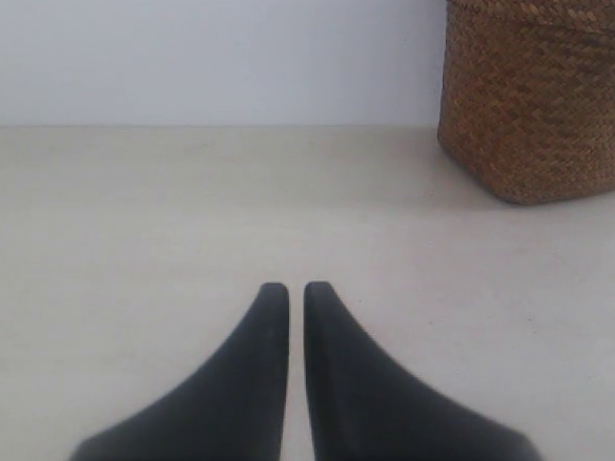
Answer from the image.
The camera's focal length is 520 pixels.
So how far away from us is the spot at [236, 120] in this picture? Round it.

That's 26 inches.

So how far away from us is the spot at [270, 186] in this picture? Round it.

That's 21 inches.

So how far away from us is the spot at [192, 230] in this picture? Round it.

That's 19 inches.

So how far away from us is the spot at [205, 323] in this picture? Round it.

That's 15 inches.

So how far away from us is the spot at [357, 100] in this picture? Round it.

That's 26 inches.

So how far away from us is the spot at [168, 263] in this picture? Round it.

That's 17 inches.

